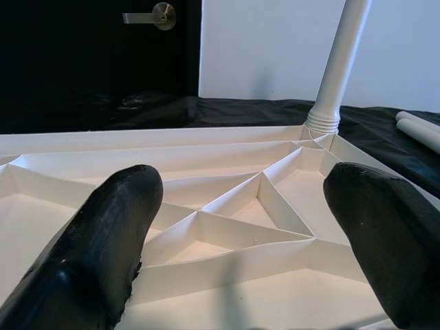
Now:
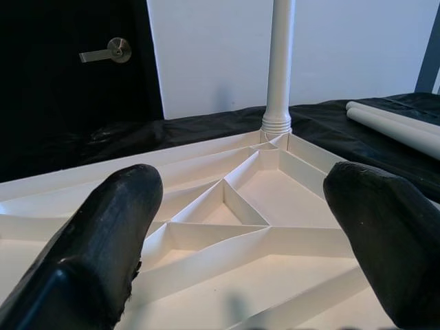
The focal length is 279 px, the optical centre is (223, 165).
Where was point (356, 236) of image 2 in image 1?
on the gripper
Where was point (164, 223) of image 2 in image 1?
[195, 210]
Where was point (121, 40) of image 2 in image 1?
[167, 5]
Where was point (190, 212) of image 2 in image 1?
[222, 203]
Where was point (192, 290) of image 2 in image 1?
[216, 295]
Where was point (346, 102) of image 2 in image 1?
[397, 111]
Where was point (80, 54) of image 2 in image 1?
[124, 14]
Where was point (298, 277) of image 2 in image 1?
[341, 305]
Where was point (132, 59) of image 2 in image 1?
[175, 28]
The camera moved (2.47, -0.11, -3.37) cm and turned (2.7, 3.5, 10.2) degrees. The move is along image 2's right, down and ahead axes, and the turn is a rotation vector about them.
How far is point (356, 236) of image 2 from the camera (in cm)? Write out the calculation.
Match in image 1: it moves with the camera, so can't triangulate
Depth by eye ~ 8.6 cm
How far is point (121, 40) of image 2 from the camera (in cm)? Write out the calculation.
Match in image 1: (167, 5)
Lens distortion: small
Corrected for the turn = (167, 5) rotated by (-2.7, -3.5, -10.2) degrees = (124, 33)
Shift in y = 33 - 40 = -7 px, too small to triangulate
Depth by eye ~ 72.3 cm
